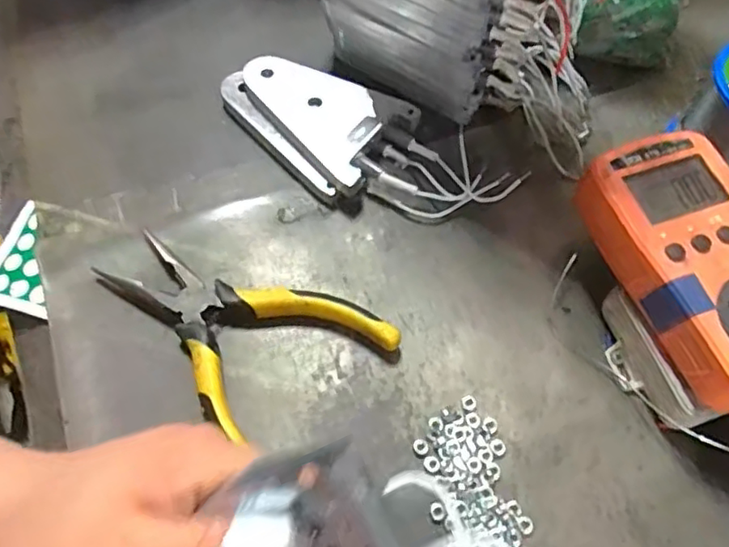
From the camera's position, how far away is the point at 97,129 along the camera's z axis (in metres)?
0.372

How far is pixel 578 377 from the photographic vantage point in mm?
309

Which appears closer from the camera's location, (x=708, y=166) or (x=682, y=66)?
(x=708, y=166)

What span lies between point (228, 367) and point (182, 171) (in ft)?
0.408

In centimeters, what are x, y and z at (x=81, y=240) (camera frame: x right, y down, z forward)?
(-15.4, -1.8, 33.7)

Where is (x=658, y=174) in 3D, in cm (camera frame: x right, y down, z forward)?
(14.0, -4.7, 28.8)

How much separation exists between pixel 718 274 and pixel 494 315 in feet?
0.352

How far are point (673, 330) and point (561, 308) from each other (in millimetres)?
63

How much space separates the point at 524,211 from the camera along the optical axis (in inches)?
13.95

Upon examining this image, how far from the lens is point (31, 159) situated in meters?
0.374

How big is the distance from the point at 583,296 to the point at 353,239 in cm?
12.9

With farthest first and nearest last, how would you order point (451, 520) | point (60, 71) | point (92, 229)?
point (60, 71)
point (92, 229)
point (451, 520)

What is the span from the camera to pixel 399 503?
27.8 centimetres

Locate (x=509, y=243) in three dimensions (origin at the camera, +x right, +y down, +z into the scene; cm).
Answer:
(8.2, -1.7, 34.6)

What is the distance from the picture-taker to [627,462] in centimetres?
28.9

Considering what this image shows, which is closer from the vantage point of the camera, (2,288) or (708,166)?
(708,166)

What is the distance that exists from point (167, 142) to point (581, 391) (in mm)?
274

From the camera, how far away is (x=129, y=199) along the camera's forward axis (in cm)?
34.8

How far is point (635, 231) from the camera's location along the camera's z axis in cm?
27.4

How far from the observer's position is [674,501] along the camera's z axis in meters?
0.281

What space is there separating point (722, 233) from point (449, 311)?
5.23 inches

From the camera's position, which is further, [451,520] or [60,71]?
[60,71]

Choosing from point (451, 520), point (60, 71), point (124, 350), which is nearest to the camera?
point (451, 520)
